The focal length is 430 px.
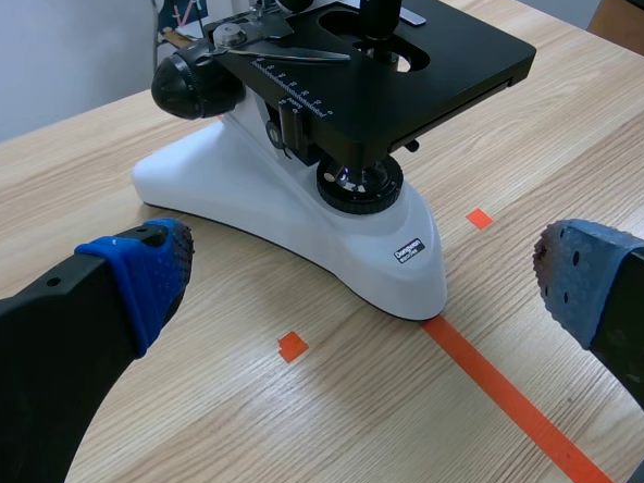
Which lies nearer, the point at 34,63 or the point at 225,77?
the point at 225,77

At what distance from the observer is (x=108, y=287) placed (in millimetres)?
86

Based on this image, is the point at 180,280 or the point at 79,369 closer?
the point at 79,369

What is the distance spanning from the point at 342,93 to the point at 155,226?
0.464ft

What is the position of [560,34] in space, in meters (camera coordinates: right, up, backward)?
(0.366, 0.318, -0.643)

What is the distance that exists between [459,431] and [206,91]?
0.293 metres

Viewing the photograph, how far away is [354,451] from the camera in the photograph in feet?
0.922

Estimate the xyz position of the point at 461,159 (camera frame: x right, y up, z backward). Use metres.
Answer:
(0.152, 0.089, -0.462)

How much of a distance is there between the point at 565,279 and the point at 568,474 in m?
0.243

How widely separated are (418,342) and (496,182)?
0.683ft

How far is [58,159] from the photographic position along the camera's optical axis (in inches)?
18.09

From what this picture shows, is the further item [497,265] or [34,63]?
[34,63]

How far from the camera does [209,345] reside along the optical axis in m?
0.328

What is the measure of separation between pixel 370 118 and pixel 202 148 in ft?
0.737

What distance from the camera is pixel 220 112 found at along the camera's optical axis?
1.061ft

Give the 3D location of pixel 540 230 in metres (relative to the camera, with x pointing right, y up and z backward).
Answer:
(0.207, 0.011, -0.400)

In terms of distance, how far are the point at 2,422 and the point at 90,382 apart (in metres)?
0.019

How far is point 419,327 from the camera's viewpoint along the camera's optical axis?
0.336 metres

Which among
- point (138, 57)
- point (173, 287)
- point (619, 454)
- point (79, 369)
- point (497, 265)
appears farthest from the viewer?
point (138, 57)

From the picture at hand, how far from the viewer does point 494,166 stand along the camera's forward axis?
455 millimetres

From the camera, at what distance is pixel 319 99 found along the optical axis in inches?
8.45

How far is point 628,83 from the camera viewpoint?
56.0cm

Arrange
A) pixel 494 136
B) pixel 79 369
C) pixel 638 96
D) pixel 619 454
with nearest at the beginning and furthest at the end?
pixel 79 369
pixel 619 454
pixel 494 136
pixel 638 96
